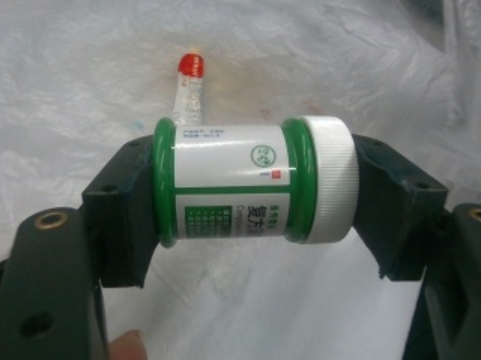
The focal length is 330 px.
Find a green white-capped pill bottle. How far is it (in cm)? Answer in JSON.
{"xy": [254, 180], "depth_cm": 8.0}
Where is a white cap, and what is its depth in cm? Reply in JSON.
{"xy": [335, 159], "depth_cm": 8.2}
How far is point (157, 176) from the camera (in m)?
0.08
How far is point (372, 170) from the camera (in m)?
0.08
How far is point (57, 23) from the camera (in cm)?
31.8
